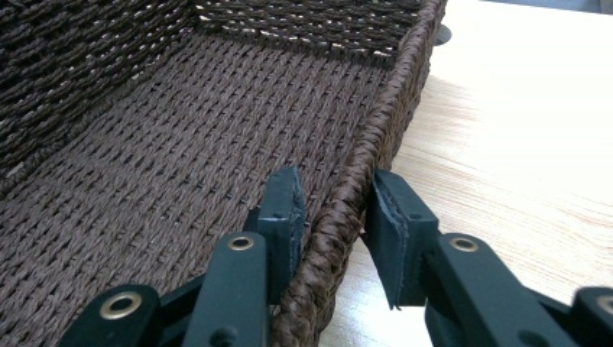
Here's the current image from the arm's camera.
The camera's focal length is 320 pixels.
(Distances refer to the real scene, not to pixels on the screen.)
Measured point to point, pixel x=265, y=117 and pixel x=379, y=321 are 16.4 cm apart.
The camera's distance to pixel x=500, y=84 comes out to 27.7 cm.
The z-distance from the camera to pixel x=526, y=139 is 23.9 cm.
